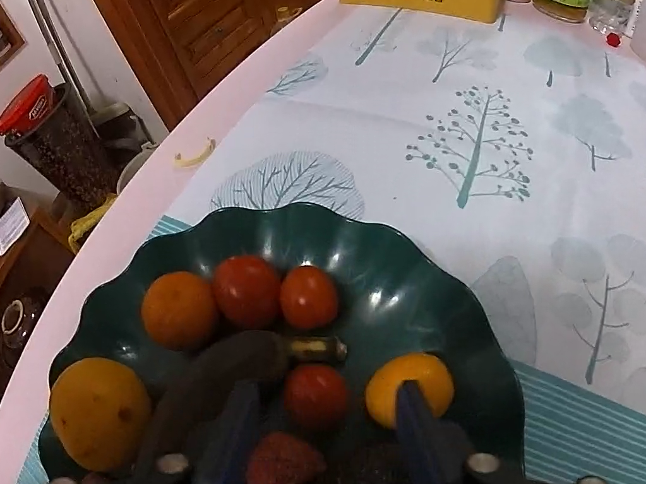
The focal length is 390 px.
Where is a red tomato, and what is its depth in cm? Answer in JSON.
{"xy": [245, 283], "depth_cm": 17.5}
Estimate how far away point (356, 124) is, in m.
0.253
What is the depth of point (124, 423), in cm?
14.5
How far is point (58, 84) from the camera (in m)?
0.860
